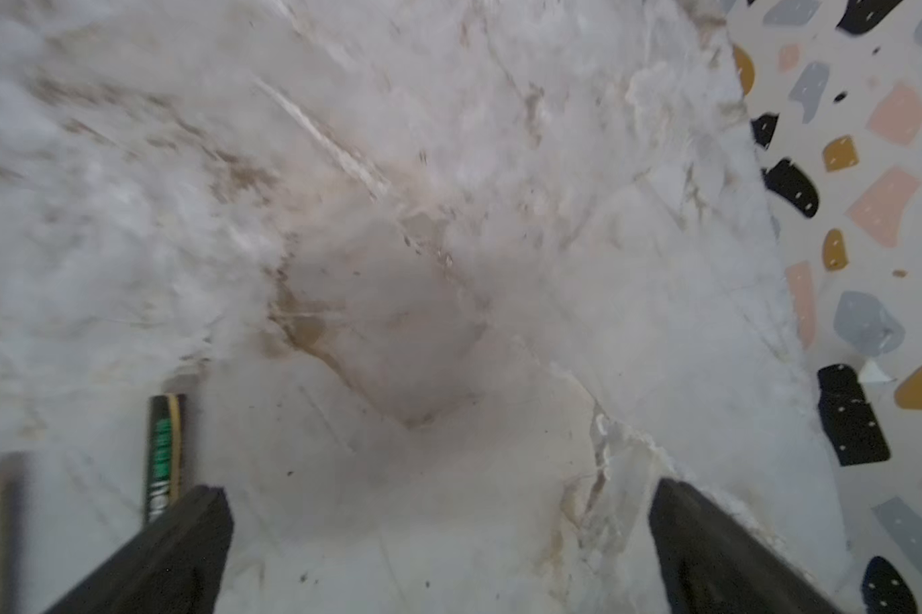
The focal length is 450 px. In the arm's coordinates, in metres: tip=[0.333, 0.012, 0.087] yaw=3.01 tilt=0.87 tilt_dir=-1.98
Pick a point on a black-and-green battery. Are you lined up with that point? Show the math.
Black-and-green battery: pixel (164, 462)
Spot straight below the gripper: (378, 475)
Offset right in the picture ≈ -0.067 m
Offset up in the picture ≈ 0.004 m
Picture right, in the arm's axes = (cos(yaw), sin(yaw)) = (cos(3.01), sin(3.01)) = (-0.991, 0.131)
Picture up, in the arm's axes = (-sin(yaw), cos(yaw)) = (-0.131, -0.991)
Move = offset right * picture right + offset up * picture up = -0.067 * (-0.991, 0.131) + 0.004 * (-0.131, -0.991) = (0.066, -0.013) m
Goal = tip + move = (0.333, 0.012) + (0.066, -0.013) = (0.399, -0.001) m
Distance to move = sqrt(0.066^2 + (-0.013)^2) = 0.067 m
Lined up (within 0.02 m)? 0.067 >= 0.02, so no
